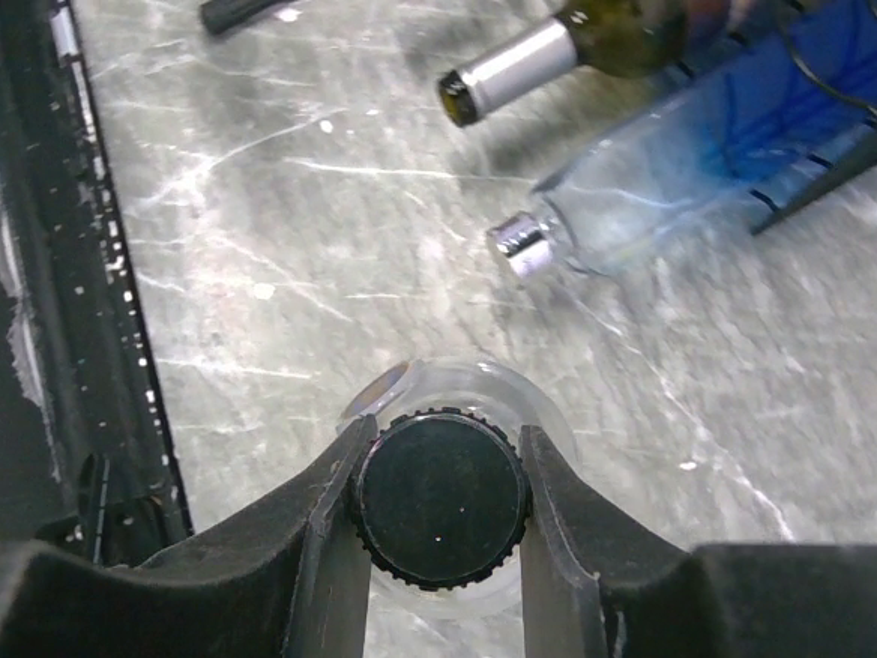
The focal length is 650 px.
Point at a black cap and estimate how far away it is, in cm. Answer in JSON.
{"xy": [442, 481], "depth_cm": 10.5}
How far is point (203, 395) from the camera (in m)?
0.377
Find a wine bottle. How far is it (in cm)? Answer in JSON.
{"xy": [690, 173], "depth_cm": 30.8}
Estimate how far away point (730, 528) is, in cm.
36.2
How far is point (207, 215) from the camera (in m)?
0.389
